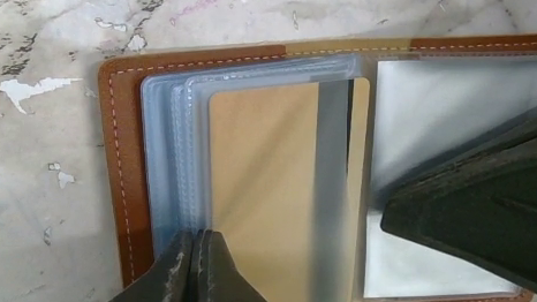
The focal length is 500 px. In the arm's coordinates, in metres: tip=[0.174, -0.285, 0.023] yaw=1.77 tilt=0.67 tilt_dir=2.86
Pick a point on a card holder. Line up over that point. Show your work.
Card holder: at (247, 62)
Where the gripper would land: (184, 224)
Error right in the picture ≈ 0.018 m
Error up in the picture ≈ 0.052 m
Picture right, in the arm's axes = (cos(yaw), sin(yaw)) = (cos(1.77), sin(1.77)) = (-0.198, 0.980)
Picture up, in the arm's axes = (-sin(yaw), cos(yaw)) = (-0.980, -0.198)
Move = error right × picture right + error up × picture up = 0.018 × (-0.198, 0.980) + 0.052 × (-0.980, -0.198) = (-0.055, 0.007) m
Goal = tip + move = (0.174, -0.285) + (-0.055, 0.007) = (0.119, -0.278) m
Length of the move = √((-0.055)² + 0.007²) = 0.055 m
Lined up already (within 0.02 m)? 0.055 ≥ 0.02, so no
